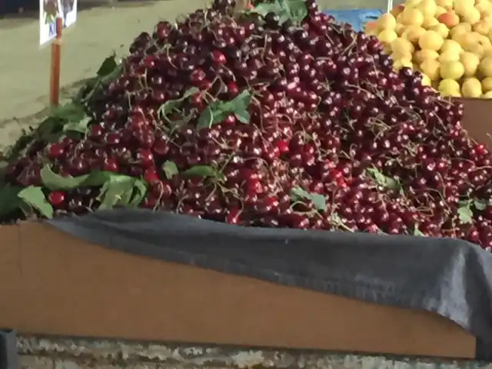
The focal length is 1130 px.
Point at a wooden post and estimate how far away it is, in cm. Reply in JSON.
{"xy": [56, 64], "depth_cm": 191.9}
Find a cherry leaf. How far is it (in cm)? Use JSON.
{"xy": [73, 181], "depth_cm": 160.9}
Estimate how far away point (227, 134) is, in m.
1.647
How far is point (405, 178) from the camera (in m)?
1.921
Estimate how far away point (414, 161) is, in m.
1.917
